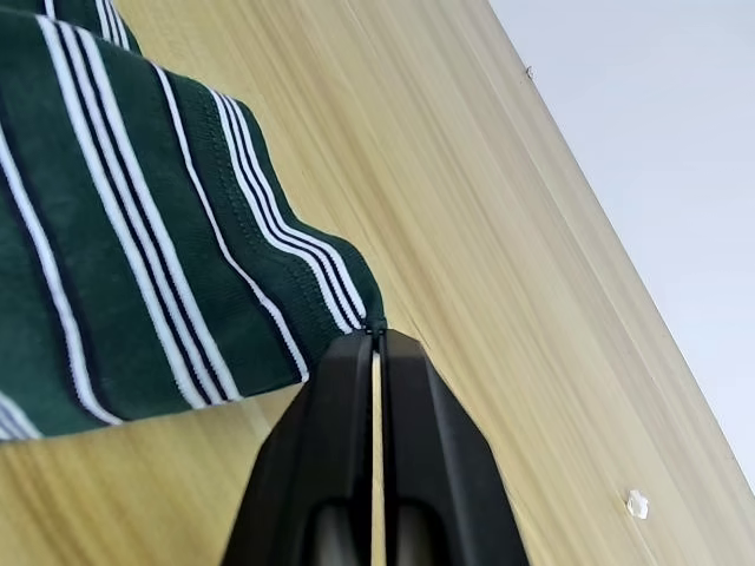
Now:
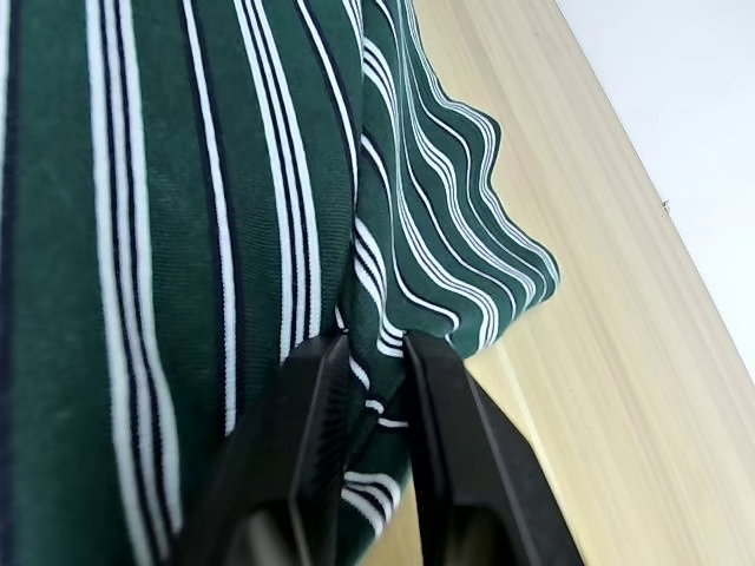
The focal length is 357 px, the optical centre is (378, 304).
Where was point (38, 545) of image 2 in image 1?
out of view
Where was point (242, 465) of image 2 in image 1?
on the gripper
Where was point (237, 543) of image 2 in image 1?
on the gripper
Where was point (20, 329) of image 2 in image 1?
out of view
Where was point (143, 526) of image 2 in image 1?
out of view
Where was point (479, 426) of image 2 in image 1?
on the gripper
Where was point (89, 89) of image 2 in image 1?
out of view
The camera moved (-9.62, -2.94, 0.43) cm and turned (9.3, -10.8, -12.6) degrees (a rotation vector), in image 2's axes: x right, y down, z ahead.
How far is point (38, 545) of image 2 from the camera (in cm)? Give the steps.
Same point in image 1: out of view, so can't triangulate
Estimated depth ≈ 6.3 cm
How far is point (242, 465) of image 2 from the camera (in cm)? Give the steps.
Same point in image 1: it moves with the camera, so can't triangulate
Estimated depth ≈ 5.9 cm
